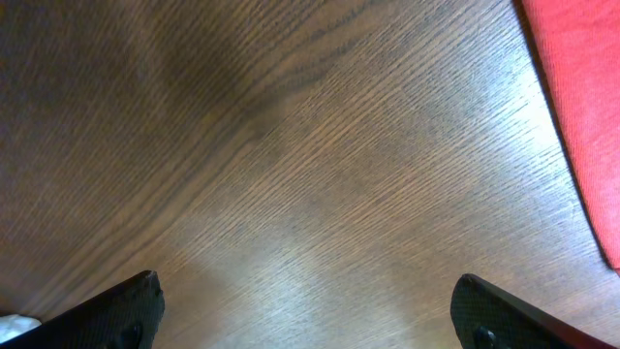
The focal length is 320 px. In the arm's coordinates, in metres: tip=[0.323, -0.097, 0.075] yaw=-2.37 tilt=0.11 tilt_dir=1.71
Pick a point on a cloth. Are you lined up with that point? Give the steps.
Cloth: at (575, 24)
Spot straight below the gripper: (318, 160)
Offset right in the picture ≈ 0.102 m
Offset up in the picture ≈ 0.067 m
Picture right, in the arm's axes = (cos(yaw), sin(yaw)) = (cos(-2.37), sin(-2.37)) = (-0.717, -0.697)
Picture up, in the arm's axes = (-sin(yaw), cos(yaw)) = (0.697, -0.717)
Move = offset right × picture right + offset up × picture up = 0.102 × (-0.717, -0.697) + 0.067 × (0.697, -0.717) = (-0.026, -0.119) m
Goal = tip + move = (0.323, -0.097) + (-0.026, -0.119) = (0.297, -0.216) m
Distance to move = √((-0.026)² + (-0.119)²) = 0.122 m
Lined up (within 0.02 m)? 0.122 ≥ 0.02, so no
